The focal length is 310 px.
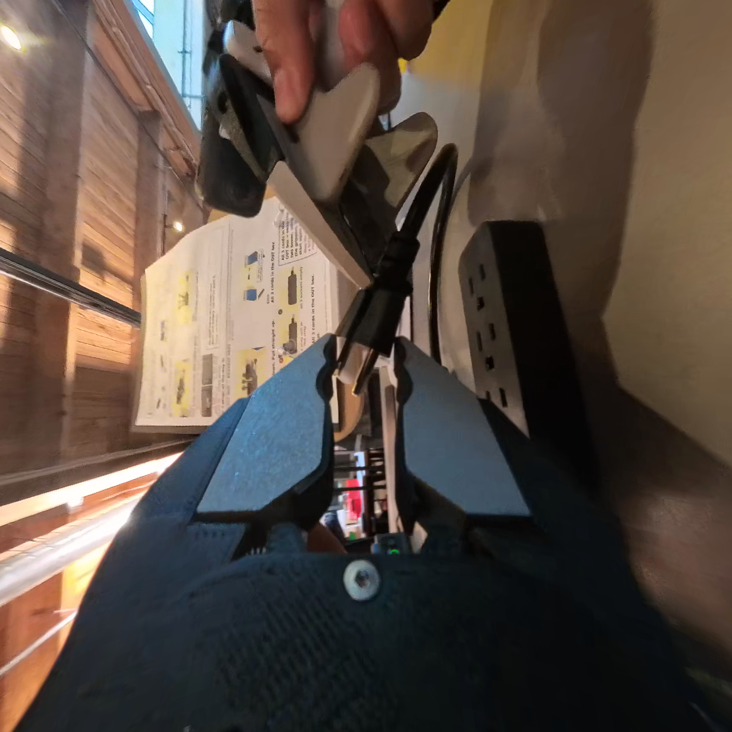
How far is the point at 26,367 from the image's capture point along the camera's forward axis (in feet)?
8.70

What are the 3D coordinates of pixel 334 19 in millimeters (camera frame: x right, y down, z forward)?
(-13, -146, 130)

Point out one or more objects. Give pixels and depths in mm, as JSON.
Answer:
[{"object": "power strip", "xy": [511, 317], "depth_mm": 123}, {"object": "plug", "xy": [372, 317], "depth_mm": 128}]

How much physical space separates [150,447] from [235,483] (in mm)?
4288

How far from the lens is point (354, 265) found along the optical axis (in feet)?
0.42

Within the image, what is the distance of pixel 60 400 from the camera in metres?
2.68

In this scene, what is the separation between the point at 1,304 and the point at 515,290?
12.723 feet

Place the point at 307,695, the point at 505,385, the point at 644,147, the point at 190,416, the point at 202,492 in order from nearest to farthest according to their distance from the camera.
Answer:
the point at 307,695
the point at 202,492
the point at 644,147
the point at 505,385
the point at 190,416

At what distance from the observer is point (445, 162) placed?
5.79 inches

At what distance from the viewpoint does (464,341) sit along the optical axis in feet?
0.73

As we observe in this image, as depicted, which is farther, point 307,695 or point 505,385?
point 505,385

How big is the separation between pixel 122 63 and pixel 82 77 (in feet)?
3.46

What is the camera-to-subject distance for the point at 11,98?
8.684 feet

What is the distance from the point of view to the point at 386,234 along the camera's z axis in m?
0.15

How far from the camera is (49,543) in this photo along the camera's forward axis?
2031mm

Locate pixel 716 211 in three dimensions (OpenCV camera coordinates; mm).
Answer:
(84, -37, 73)

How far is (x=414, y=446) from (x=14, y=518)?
9.745ft

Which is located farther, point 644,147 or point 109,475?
point 109,475
